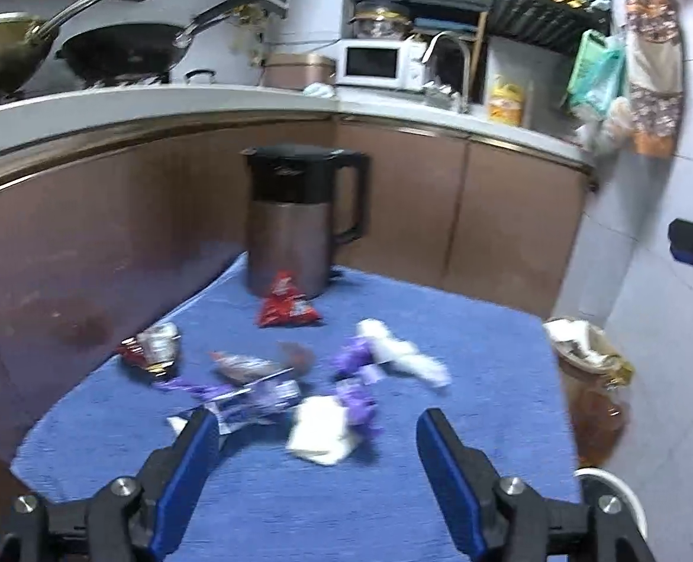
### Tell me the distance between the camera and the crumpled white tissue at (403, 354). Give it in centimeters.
Approximately 44.0 cm.

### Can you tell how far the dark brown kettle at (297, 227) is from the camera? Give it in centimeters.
Maybe 54.1 cm.

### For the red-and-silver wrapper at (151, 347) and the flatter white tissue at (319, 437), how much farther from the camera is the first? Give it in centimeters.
7.4 cm behind.

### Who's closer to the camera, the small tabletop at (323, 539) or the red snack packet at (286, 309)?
The small tabletop is closest.

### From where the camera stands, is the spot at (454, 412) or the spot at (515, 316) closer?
The spot at (454, 412) is closest.

